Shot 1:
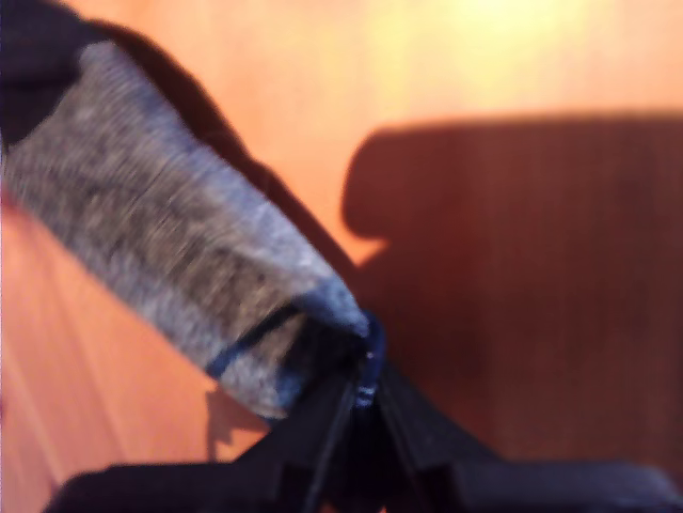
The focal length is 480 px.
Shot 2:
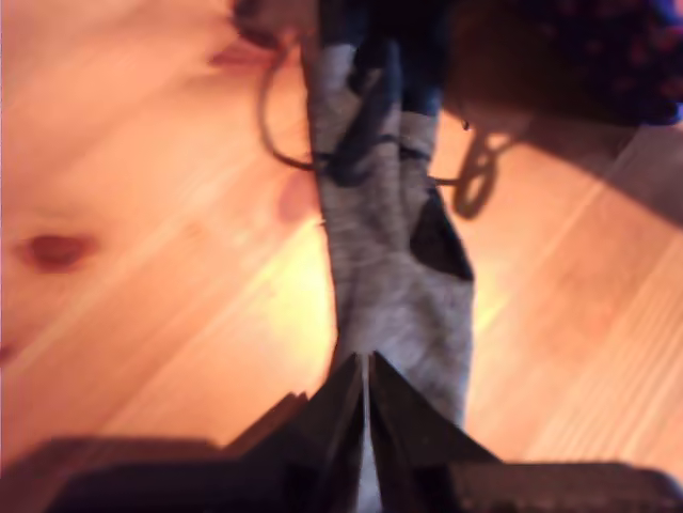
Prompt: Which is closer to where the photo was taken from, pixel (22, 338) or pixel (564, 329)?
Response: pixel (22, 338)

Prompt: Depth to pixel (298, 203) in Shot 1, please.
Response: 0.127 m

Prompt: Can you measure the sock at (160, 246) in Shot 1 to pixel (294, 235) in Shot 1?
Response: 0.036 m

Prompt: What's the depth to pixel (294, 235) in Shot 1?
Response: 0.119 m

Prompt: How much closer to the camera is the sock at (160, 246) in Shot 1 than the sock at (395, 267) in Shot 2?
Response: 0.105 m

